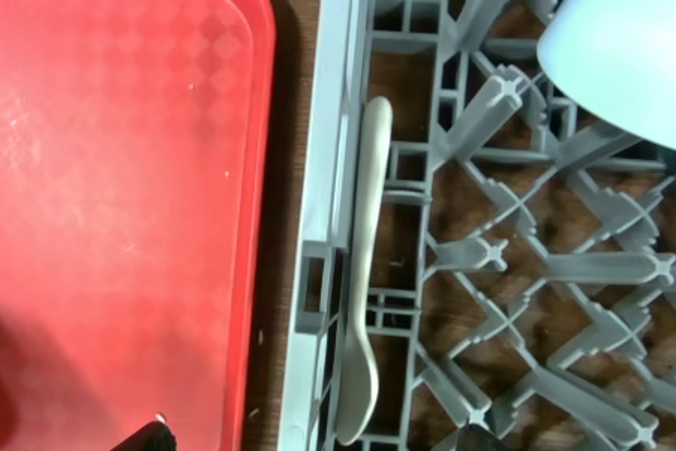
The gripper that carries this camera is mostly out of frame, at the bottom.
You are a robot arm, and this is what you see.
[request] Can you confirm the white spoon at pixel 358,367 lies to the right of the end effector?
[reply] yes
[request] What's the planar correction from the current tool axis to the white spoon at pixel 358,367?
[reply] 2.0 cm to the right, then 6.2 cm down
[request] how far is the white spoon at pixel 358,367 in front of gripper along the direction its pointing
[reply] about 11.1 cm
